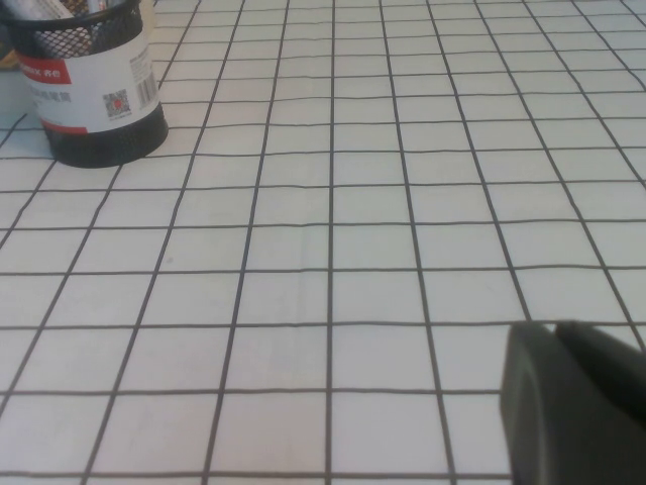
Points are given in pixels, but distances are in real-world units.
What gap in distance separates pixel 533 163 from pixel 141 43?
0.261 metres

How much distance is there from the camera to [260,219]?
0.363m

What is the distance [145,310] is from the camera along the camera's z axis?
311mm

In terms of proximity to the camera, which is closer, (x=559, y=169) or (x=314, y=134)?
(x=559, y=169)

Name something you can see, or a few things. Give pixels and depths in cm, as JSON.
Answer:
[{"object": "pen holder", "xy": [96, 96], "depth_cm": 39.3}]

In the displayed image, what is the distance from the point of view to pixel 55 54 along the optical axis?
1.195 ft

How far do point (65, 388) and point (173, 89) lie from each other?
295 mm

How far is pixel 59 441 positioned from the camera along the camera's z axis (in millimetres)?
257

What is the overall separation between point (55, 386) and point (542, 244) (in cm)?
25.7

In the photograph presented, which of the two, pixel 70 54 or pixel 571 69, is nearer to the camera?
pixel 70 54

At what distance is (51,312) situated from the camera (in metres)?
0.314

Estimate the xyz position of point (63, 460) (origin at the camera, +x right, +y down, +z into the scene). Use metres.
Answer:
(-0.102, 0.086, 0.250)

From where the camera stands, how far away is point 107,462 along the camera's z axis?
0.248m

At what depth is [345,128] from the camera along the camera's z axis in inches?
17.29

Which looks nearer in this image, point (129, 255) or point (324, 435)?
point (324, 435)

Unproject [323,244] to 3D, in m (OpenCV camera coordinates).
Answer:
(0.005, -0.003, 0.343)

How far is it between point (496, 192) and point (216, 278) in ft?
0.580

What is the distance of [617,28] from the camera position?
555mm
